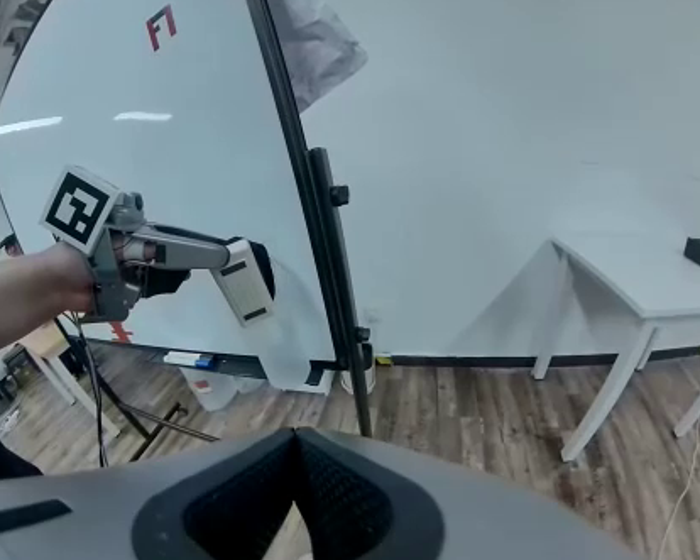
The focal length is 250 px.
**Question:** In this image, which is closer: the point at (337, 186) or the point at (386, 197)?
A. the point at (386, 197)
B. the point at (337, 186)
**Answer:** B. the point at (337, 186)

**Question:** How far does the camera sit from the point at (332, 418)?
A. 1821 mm
B. 1232 mm
**Answer:** B. 1232 mm

**Question:** Farther one, the point at (445, 420) or the point at (224, 175)?
A. the point at (445, 420)
B. the point at (224, 175)
**Answer:** A. the point at (445, 420)

**Question:** please estimate depth for the point at (452, 439)
A. 522 mm
B. 2175 mm
C. 4441 mm
D. 1066 mm
**Answer:** D. 1066 mm

**Question:** Please tell me the depth of the point at (516, 396) as seen from the camera.
A. 4647 mm
B. 2375 mm
C. 1214 mm
D. 620 mm
**Answer:** C. 1214 mm

